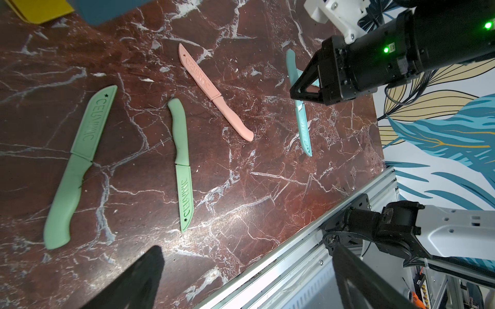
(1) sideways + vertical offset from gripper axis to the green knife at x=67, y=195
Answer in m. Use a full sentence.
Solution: The in-plane displacement from the gripper axis to the green knife at x=67, y=195 amounts to 0.18m left and 0.03m down.
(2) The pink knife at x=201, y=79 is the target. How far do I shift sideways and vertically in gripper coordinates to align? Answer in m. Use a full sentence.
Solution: To line the gripper up with the pink knife at x=201, y=79 in its own frame, it should move 0.07m left and 0.06m up.
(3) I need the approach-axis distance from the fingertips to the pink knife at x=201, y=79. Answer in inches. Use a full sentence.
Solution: For the fingertips to be even with the pink knife at x=201, y=79, the arm must advance 9in.
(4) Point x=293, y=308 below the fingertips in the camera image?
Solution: Yes.
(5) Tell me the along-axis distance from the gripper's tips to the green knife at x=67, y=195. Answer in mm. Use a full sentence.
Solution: In the gripper's forward direction, the gap from the tips to the green knife at x=67, y=195 measures 79mm.
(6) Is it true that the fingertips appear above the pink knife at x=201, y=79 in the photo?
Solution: No.
